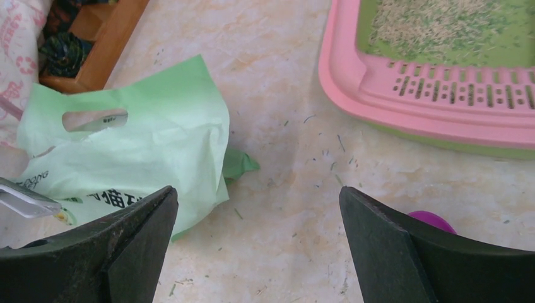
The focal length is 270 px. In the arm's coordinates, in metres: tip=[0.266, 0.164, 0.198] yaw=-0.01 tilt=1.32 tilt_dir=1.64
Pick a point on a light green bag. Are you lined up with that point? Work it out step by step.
Light green bag: at (158, 151)
Spot straight below the gripper: (307, 237)
Error right in the image: about -0.106 m
Error up in the image: about 0.055 m
Image right, in the arm's axes = (cos(yaw), sin(yaw)) = (cos(-0.01), sin(-0.01)) = (1.000, -0.010)
Image up, in the arm's axes = (-sin(yaw), cos(yaw)) = (0.010, 1.000)
Move = error right * image right + error up * image up = -0.106 * (1.000, -0.010) + 0.055 * (0.010, 1.000) = (-0.105, 0.056) m
Target = tip + move = (0.266, 0.164) + (-0.105, 0.056) = (0.161, 0.220) m
Distance to move = sqrt((-0.105)^2 + 0.056^2) = 0.119 m
Lined up (within 0.02 m)? 0.119 >= 0.02, so no
